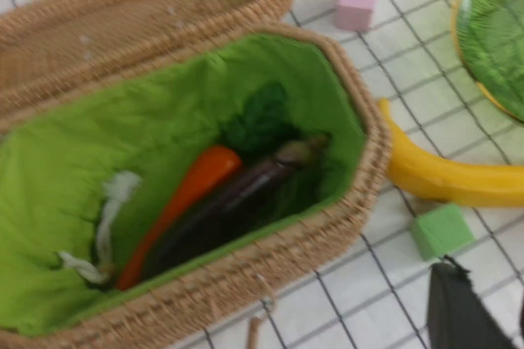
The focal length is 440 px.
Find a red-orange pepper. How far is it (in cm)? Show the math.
Pixel: (197, 179)
Edges: (133, 256), (231, 149)
Span in pixels = sqrt((231 - 133)**2 + (256 - 149)**2) = 145 px
Real span ~ 10.6 cm
Distance = focal length * real span / span in pixels = 440 * 10.6 / 145 = 32.2 cm
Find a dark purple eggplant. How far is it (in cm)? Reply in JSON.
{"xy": [231, 212], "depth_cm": 31.2}
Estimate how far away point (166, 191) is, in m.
0.351
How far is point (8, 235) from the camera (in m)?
0.273
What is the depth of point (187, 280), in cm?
24.7
